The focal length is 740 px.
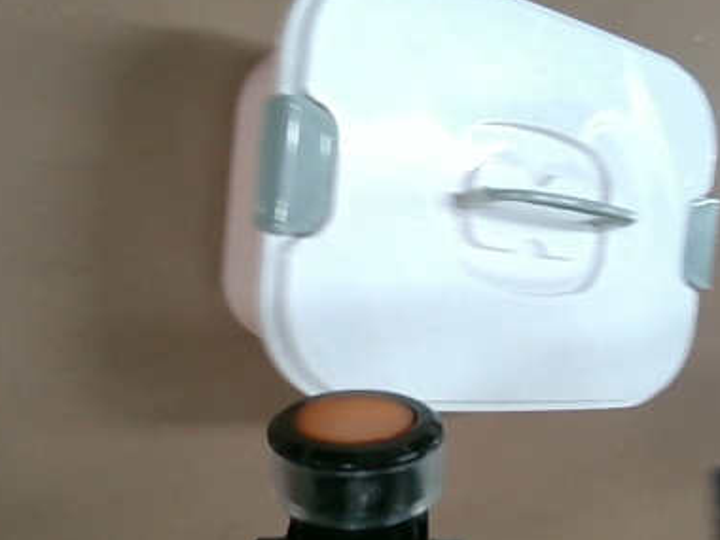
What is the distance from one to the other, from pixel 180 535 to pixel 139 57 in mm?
311

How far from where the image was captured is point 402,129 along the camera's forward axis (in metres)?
0.385

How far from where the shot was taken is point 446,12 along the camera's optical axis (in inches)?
15.64

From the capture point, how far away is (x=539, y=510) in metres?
0.650

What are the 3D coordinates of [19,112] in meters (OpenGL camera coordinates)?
(-0.195, 0.089, -0.440)

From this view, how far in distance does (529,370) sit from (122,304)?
257 mm

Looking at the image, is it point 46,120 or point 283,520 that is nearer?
point 46,120

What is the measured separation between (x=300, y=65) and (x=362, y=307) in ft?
0.398

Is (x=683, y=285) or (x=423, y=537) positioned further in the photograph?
(x=683, y=285)

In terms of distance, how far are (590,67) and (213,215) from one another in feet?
0.842

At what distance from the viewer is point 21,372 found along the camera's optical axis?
0.444 meters

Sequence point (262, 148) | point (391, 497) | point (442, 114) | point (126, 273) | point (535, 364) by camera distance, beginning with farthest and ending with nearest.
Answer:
point (126, 273) → point (535, 364) → point (442, 114) → point (262, 148) → point (391, 497)

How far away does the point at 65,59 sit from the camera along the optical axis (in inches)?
17.77

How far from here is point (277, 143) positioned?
35.4 centimetres

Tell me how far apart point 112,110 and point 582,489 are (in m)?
0.520

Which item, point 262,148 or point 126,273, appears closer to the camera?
point 262,148

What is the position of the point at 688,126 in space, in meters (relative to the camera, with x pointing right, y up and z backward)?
(0.223, 0.098, -0.494)

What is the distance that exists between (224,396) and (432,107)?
243 mm

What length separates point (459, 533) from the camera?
607 mm

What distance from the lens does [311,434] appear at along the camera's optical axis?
0.458 ft

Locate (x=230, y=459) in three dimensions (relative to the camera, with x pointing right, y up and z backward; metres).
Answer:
(-0.090, -0.132, -0.506)

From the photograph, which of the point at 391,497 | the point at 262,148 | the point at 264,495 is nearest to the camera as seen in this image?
the point at 391,497

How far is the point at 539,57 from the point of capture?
43.0 centimetres
